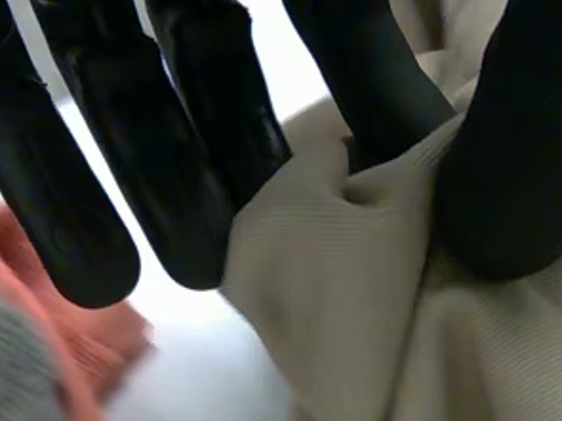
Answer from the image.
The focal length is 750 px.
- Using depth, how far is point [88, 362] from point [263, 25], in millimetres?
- That's roughly 373 mm.
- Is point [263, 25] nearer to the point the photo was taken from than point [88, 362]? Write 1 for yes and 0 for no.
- 0
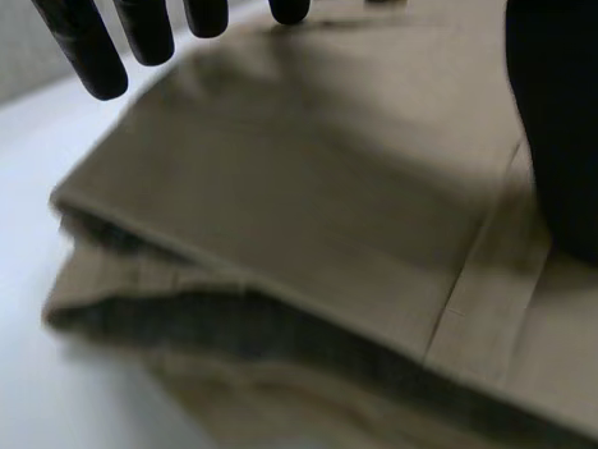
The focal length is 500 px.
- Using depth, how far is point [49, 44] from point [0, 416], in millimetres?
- That's roughly 531 mm.
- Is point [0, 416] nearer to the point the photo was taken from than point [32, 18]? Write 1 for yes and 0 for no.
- 1
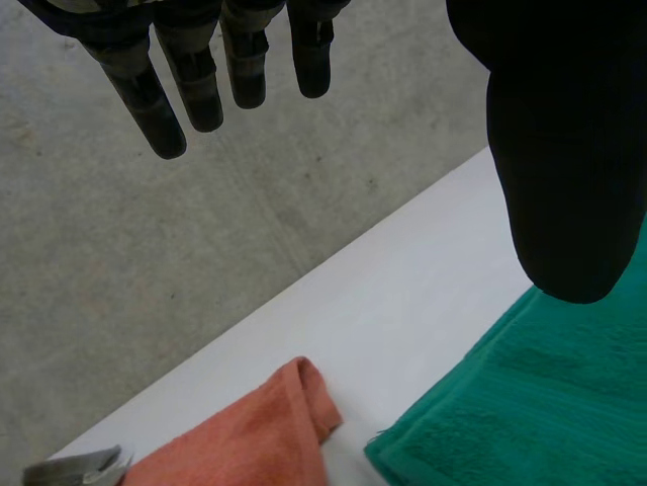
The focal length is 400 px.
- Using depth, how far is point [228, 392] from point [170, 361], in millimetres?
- That's roughly 222 mm.
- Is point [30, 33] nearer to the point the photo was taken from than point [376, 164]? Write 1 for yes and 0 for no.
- 1
